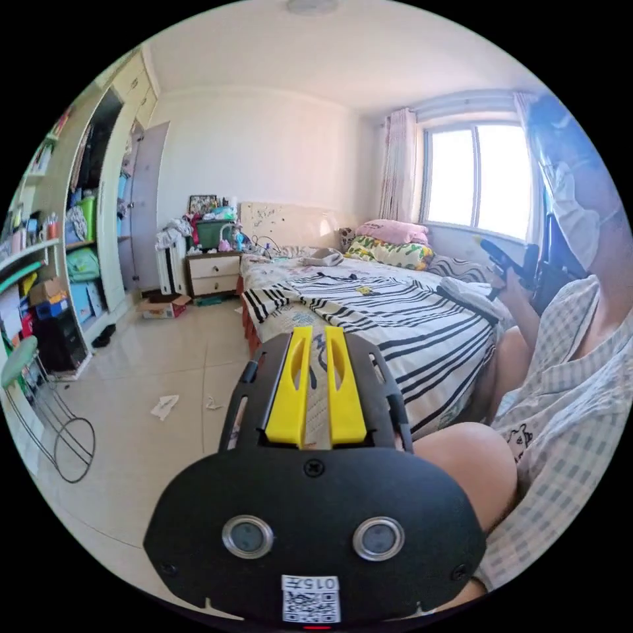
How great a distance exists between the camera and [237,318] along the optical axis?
4.787ft

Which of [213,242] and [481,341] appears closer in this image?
[481,341]

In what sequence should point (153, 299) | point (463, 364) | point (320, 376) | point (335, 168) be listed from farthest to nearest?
point (335, 168) → point (153, 299) → point (463, 364) → point (320, 376)

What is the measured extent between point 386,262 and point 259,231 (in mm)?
1532

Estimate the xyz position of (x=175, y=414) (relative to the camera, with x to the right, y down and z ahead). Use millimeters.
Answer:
(-639, 409, 604)

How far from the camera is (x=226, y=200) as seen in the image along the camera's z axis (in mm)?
1694

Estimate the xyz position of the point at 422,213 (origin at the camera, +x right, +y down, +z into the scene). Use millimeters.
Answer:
(1401, -1475, 2034)

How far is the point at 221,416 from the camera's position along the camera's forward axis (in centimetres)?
65.5

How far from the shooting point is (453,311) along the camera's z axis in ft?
1.777

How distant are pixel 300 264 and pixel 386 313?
3.025 feet

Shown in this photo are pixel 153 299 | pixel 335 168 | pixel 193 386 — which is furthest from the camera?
pixel 335 168

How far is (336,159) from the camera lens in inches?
80.89

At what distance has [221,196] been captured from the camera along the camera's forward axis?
1708mm

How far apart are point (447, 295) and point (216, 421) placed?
1.108m

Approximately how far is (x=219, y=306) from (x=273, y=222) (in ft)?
4.076

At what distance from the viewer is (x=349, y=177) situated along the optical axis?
7.390 feet

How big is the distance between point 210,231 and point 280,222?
89.8 cm

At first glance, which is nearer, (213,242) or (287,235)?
(213,242)

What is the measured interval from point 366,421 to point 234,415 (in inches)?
2.10

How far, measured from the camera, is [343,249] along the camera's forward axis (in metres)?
2.488

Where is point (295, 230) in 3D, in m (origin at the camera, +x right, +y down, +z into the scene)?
(-0.313, -1.198, 2.247)

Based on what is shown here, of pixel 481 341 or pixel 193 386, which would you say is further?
pixel 193 386

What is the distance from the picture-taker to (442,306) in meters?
0.578
